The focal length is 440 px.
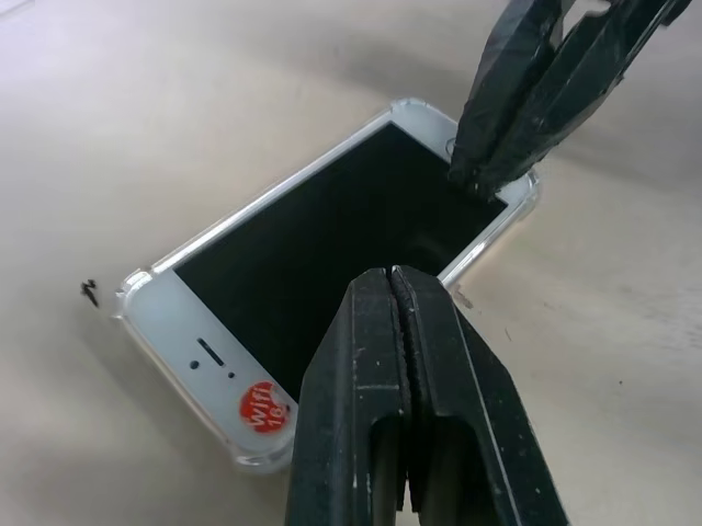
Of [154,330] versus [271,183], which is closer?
[154,330]

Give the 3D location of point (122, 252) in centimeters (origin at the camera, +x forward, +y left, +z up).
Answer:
(12.4, 6.6, 0.3)

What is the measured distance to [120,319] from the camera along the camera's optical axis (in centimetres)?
11.4

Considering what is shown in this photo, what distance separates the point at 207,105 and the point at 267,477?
0.13 m

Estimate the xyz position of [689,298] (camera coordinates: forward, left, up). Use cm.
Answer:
(12.7, -10.1, -1.0)

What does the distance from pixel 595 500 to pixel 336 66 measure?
0.17 m

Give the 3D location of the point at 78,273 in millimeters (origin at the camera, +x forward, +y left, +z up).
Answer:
(120, 76, -3)

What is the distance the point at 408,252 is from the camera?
128 millimetres

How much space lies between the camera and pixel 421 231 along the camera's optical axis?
13.2 centimetres

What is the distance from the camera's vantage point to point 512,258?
5.10 inches

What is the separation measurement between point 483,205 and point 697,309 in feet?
0.23

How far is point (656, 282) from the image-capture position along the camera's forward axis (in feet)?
0.42

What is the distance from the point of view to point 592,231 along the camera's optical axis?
136 mm

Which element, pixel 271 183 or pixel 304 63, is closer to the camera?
pixel 271 183

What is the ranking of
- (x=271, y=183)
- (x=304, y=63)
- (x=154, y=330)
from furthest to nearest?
(x=304, y=63)
(x=271, y=183)
(x=154, y=330)

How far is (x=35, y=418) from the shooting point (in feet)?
0.33

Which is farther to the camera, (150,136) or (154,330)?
(150,136)

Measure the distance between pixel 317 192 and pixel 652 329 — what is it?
106 millimetres

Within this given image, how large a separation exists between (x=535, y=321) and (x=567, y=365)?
0.01 metres

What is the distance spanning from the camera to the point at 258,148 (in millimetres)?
147

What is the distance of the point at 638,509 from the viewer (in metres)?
0.10

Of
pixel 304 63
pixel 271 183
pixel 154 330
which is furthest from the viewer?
pixel 304 63

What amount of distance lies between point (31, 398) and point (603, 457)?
0.14 metres
